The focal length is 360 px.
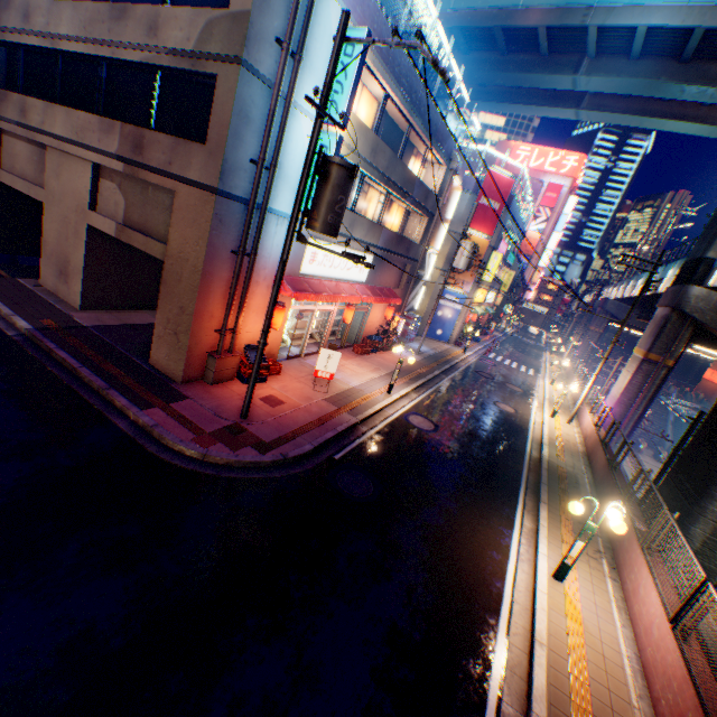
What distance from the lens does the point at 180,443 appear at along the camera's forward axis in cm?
862

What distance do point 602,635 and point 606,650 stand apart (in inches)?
12.5

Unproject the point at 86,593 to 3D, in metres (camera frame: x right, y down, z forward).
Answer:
(-3.99, 3.45, 5.27)

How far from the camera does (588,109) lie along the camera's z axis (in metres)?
32.8

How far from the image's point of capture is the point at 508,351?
40.6 metres

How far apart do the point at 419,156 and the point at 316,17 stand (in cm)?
1164

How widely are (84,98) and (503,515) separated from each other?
19697 millimetres

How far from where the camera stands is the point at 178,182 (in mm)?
10109

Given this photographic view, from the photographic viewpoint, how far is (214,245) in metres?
10.1

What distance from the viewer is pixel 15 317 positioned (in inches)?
460

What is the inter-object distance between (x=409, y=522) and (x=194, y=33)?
1353cm

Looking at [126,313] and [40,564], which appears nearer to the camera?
[40,564]

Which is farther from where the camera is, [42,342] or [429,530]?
[42,342]

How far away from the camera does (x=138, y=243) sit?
38.4ft

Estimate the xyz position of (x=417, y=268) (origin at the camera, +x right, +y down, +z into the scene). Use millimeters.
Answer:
(3868, -5931, 23578)

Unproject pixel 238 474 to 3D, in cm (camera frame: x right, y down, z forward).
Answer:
(-287, 276, 853)

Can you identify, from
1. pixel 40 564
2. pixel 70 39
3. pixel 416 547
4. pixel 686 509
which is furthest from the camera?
pixel 70 39

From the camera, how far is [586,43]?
87.9 ft

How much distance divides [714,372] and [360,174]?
6116cm

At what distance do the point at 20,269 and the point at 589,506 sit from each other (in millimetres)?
24704

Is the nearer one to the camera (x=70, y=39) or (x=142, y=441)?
(x=142, y=441)

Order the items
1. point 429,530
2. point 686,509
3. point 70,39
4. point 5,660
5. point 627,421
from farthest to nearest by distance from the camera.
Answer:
point 627,421 → point 70,39 → point 686,509 → point 429,530 → point 5,660

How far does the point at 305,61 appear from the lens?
396 inches
